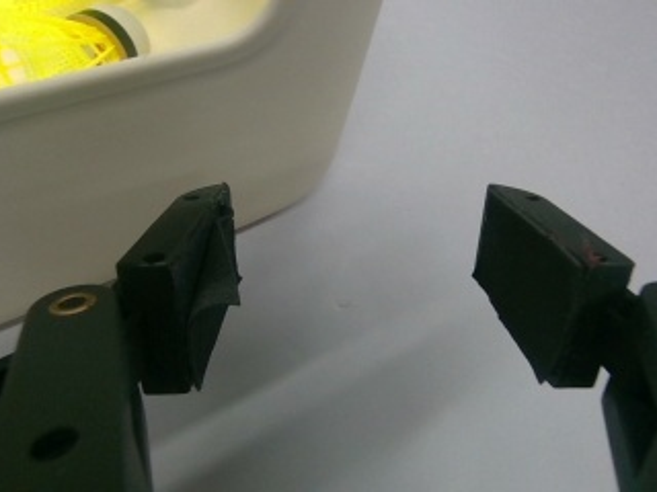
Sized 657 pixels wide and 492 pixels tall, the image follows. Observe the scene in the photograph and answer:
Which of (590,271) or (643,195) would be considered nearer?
(590,271)

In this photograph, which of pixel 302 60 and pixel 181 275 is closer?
pixel 181 275

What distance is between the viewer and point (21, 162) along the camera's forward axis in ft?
0.271

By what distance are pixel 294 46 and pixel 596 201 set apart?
165 mm

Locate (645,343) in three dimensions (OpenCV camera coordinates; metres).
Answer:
(0.048, 0.015, 0.066)

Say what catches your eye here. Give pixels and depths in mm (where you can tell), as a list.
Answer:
- bin (107,154): 92 mm
- yellow shuttlecock (3,39)

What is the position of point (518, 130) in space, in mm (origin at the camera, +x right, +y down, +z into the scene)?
(91, -55, 210)

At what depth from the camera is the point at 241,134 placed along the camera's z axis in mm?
110

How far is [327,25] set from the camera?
0.311ft

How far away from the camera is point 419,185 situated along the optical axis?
0.186 m

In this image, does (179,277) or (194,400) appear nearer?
(179,277)

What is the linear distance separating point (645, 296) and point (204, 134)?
0.093 m

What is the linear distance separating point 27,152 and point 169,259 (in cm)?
3.4

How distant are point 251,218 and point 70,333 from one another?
92mm

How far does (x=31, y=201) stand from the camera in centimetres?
9.3

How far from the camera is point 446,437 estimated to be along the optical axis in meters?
0.140

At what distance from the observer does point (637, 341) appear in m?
0.069

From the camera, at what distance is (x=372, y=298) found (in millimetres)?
158
